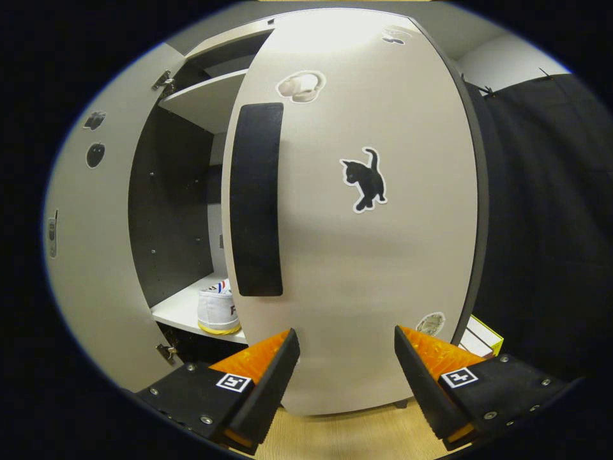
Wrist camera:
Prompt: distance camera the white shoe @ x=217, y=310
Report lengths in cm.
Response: 22.6 cm.

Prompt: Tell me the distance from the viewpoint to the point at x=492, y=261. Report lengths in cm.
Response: 54.0 cm.

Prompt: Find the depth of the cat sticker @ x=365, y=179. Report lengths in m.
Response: 0.150 m.

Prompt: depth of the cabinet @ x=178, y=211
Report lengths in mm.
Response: 392 mm.

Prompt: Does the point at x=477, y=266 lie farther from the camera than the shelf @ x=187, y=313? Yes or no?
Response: No.

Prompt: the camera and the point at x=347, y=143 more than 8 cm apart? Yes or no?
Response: Yes.

